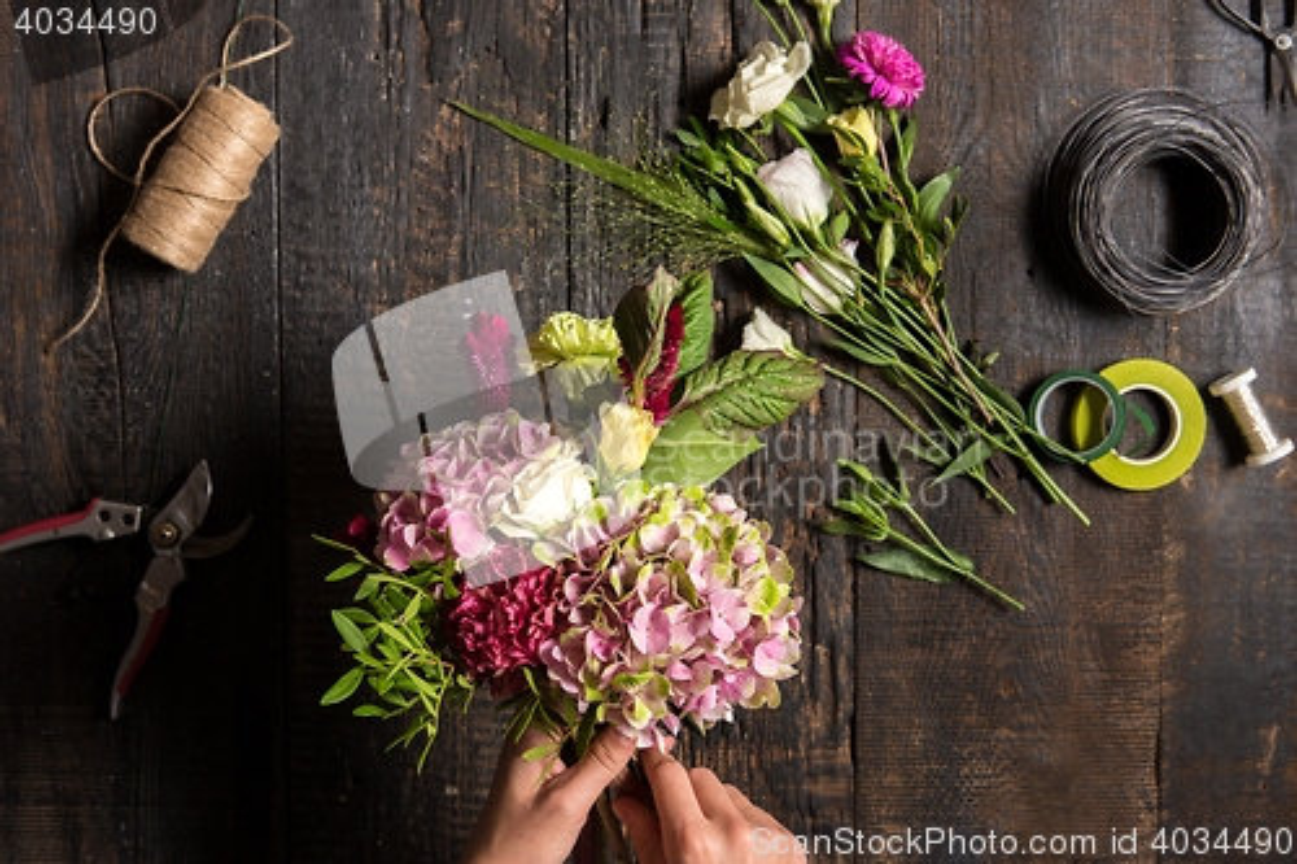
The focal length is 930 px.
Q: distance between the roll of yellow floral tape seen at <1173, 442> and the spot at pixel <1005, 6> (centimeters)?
My estimate is 32.3 centimeters.
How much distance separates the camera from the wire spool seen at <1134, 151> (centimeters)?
Looks like 61.4 centimeters.
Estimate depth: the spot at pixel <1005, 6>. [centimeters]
The camera is 64.1 centimeters from the spot at pixel <1005, 6>.
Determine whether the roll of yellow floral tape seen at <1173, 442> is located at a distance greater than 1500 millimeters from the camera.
no
